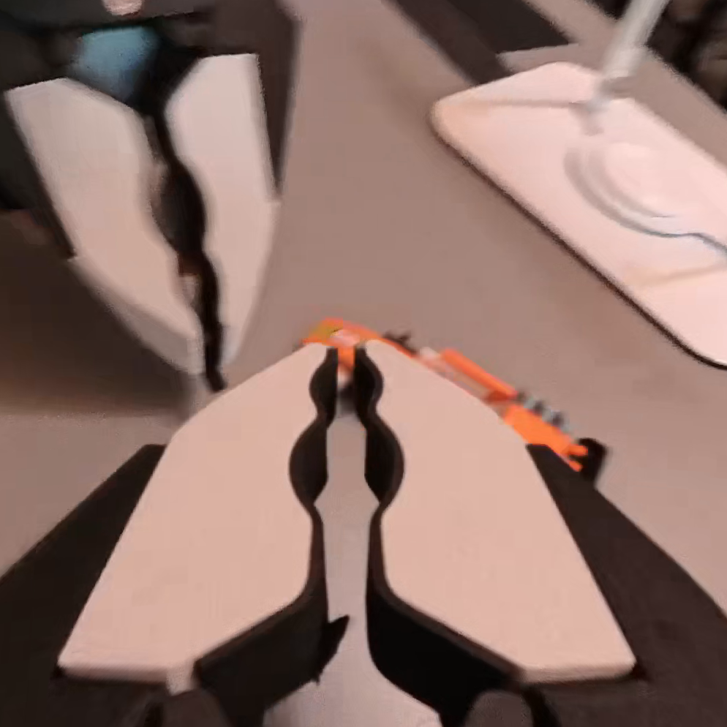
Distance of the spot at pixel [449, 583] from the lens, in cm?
7.2 centimeters

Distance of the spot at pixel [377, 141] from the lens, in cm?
33.3 centimeters

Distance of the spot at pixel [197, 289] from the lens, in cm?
19.0 centimeters

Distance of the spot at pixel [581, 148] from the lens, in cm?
36.3 centimeters

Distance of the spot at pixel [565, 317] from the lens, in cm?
29.0 centimeters

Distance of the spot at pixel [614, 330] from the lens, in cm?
29.2 centimeters

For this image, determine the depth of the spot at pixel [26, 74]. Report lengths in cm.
13.8 centimeters

